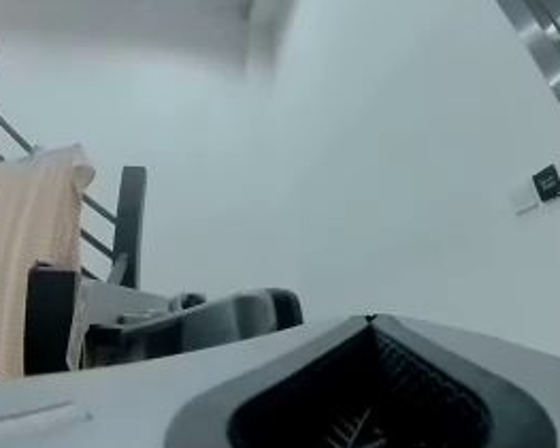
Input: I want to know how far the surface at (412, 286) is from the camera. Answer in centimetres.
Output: 140.7cm
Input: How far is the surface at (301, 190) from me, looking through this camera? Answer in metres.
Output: 2.955m
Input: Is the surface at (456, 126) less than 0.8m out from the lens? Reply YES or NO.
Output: NO
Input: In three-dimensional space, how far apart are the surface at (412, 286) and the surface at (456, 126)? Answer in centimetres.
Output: 76.0cm
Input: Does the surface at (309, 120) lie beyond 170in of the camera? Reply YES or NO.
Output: NO
